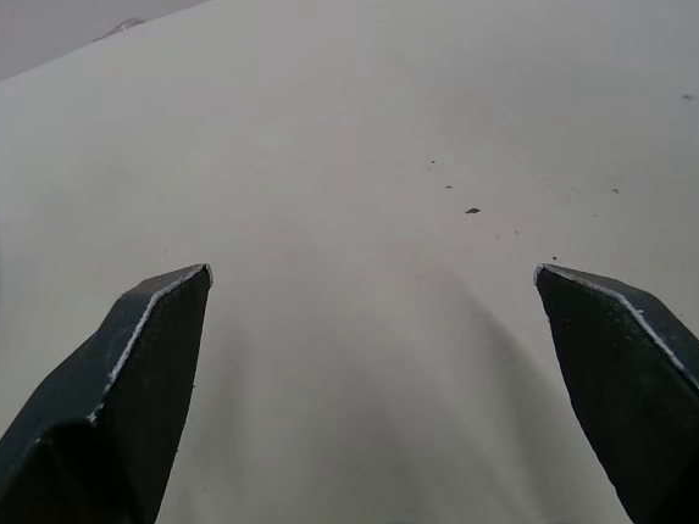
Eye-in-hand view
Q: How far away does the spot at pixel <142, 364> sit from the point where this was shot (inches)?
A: That's 2.6 in.
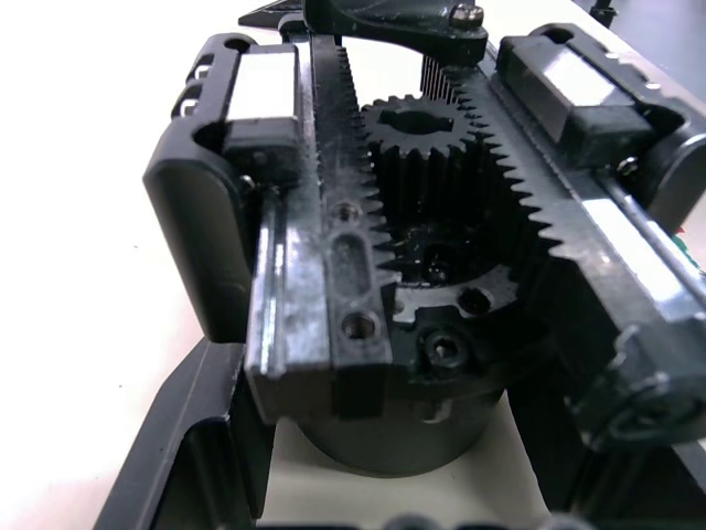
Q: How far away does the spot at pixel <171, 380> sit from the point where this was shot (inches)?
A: That's 2.5 in.
